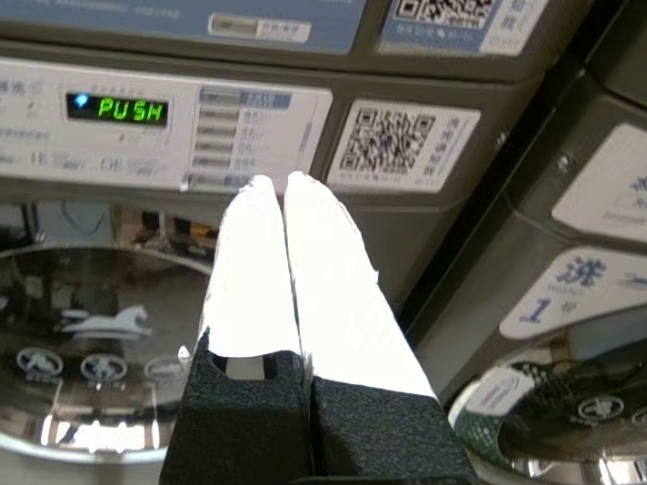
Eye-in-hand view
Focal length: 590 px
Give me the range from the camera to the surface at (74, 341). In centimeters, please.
Depth: 63.6 cm.
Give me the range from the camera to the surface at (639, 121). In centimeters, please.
Depth: 47.1 cm.
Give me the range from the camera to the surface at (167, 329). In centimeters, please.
Depth: 64.0 cm.
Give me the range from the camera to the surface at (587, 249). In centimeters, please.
Depth: 56.7 cm.
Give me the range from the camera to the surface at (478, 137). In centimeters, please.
Depth: 48.2 cm.
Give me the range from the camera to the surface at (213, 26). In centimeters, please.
Depth: 35.4 cm.
